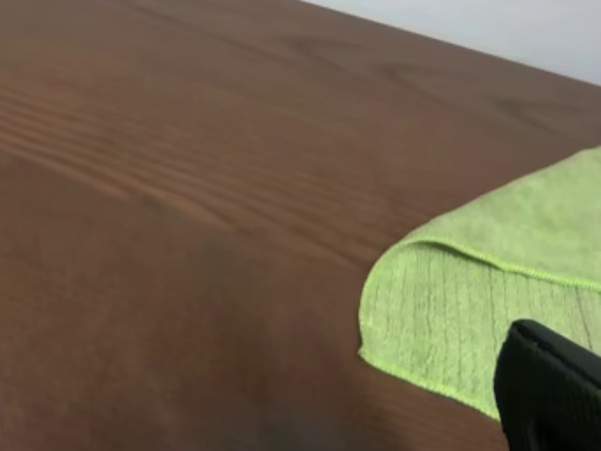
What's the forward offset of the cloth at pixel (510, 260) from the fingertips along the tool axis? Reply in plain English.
The gripper's remaining advance to be level with the cloth is 21.2 cm.
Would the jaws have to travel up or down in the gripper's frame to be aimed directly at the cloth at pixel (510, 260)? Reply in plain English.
In the gripper's own frame, pointing straight at the cloth at pixel (510, 260) requires the gripper to move down.
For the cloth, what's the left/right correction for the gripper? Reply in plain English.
The sideways correction needed to align the end effector with the cloth is 17.2 cm right.
